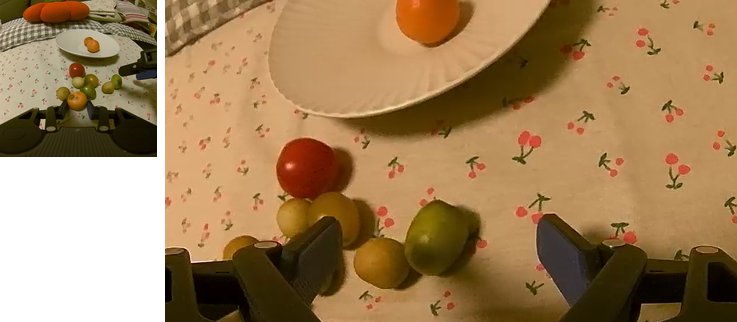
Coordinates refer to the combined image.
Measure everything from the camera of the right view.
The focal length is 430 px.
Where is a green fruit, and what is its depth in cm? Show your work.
Location: (438, 235)
Opposite edges: (419, 272), (452, 205)
Size in pixels = √((452 − 419)² + (272 − 205)²) = 75 px
Real size ≈ 3.5 cm
Depth = focal length × real size / size in pixels = 430 × 3.5 / 75 = 20.1 cm
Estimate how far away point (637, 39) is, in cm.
22.4
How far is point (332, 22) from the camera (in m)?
0.313
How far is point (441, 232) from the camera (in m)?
0.188
